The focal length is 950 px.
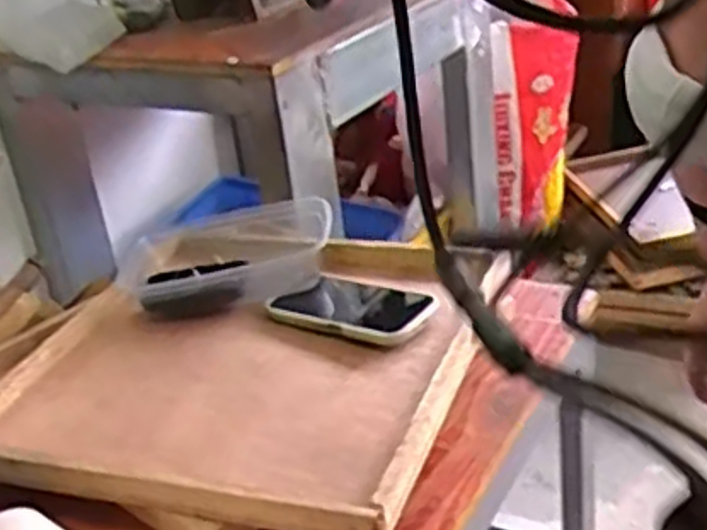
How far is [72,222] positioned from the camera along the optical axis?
128.5 cm

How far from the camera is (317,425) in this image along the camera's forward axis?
783 mm

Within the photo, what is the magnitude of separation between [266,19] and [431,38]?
267 mm

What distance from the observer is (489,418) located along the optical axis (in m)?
0.818

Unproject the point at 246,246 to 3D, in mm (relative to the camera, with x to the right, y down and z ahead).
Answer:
(-120, -21, 1070)

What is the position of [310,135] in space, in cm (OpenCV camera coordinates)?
(-5.1, -15.4, 113.3)

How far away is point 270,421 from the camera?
0.794 meters

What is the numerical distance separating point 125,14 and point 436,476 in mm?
753

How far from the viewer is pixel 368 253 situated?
3.433 feet

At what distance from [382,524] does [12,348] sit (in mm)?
492

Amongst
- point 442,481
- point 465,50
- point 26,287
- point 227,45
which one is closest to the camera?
point 442,481

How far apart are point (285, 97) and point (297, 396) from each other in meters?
0.389

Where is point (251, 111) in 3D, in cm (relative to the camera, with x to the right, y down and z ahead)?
(-11.7, -17.6, 109.5)

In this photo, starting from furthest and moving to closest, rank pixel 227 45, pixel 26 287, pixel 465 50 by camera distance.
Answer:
pixel 465 50 → pixel 227 45 → pixel 26 287

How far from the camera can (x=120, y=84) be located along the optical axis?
3.966ft

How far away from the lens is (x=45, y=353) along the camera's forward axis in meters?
0.917

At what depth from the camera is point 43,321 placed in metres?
1.032

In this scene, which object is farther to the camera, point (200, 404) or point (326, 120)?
point (326, 120)

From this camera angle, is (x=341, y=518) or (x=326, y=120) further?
(x=326, y=120)

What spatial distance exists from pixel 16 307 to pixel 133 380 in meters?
0.261

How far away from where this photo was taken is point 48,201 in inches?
48.70

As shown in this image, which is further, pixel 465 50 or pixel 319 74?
pixel 465 50

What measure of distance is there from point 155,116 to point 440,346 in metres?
0.665
